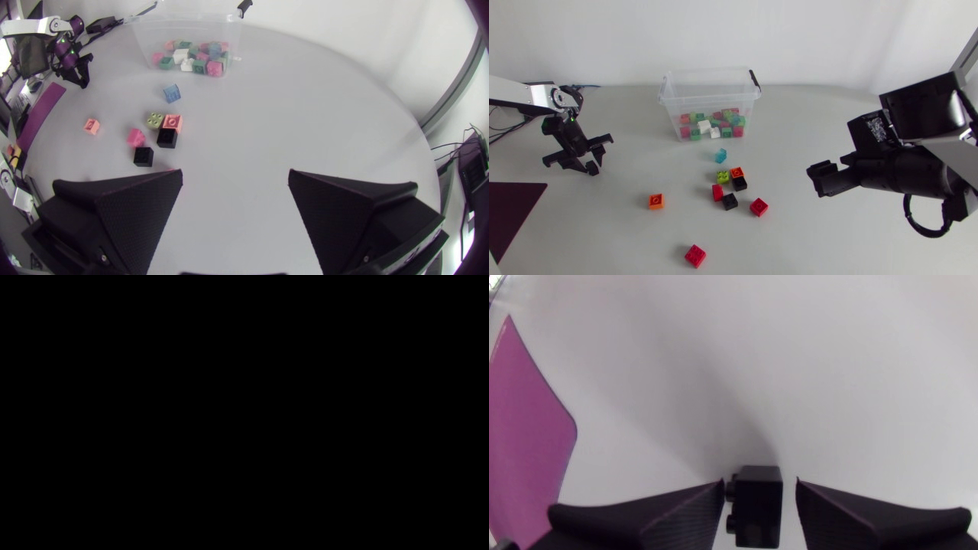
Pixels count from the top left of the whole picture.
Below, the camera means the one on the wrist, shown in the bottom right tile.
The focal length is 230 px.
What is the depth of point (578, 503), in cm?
12.6
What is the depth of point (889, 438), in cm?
11.8
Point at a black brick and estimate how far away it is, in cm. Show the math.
Position in the image: (757, 508)
Endpoints: (731, 507), (781, 507)
Apparent span = 781 − 731 = 50 px
True span ≈ 2.1 cm
Depth = focal length × true span / apparent span = 230 × 2.1 / 50 = 9.7 cm
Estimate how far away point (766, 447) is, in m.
0.12
